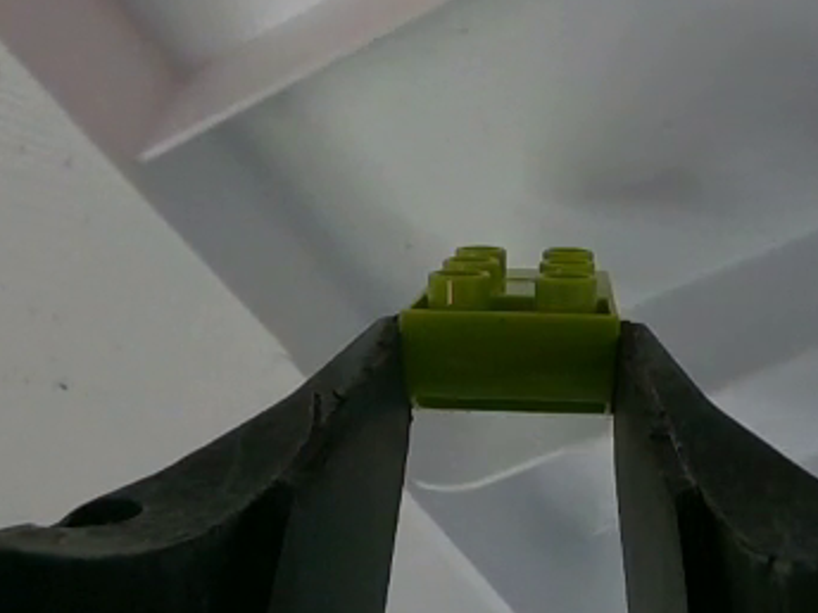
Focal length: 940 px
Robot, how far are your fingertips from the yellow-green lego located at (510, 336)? Approximately 0.011 m
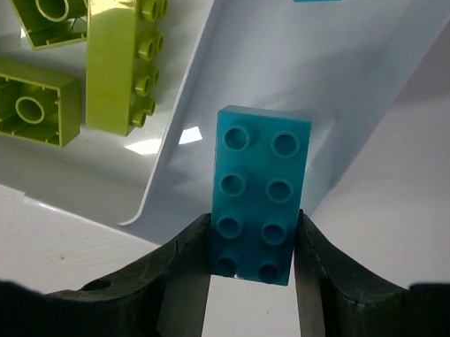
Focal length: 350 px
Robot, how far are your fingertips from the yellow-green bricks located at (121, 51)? Approximately 0.088 m
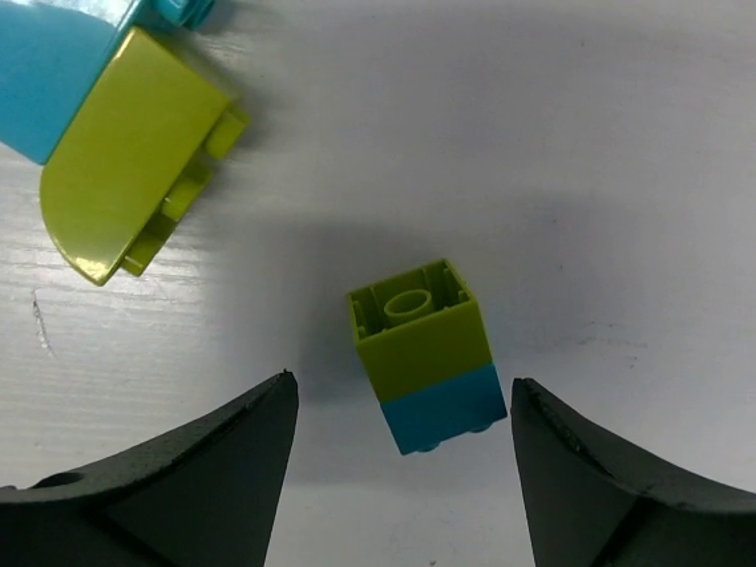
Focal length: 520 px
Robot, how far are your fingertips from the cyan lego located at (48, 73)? Approximately 0.104 m
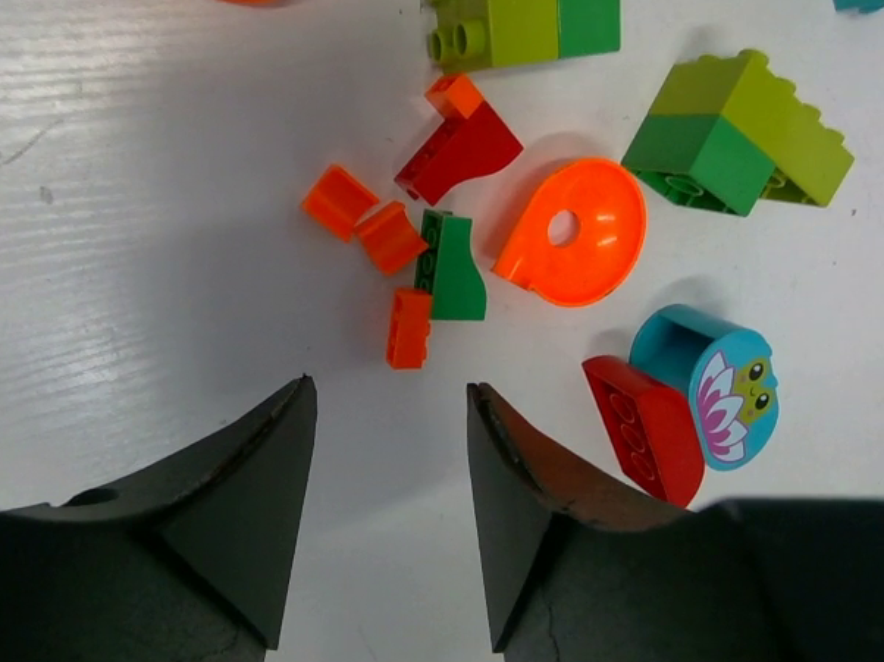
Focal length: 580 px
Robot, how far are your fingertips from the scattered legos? Approximately 0.044 m
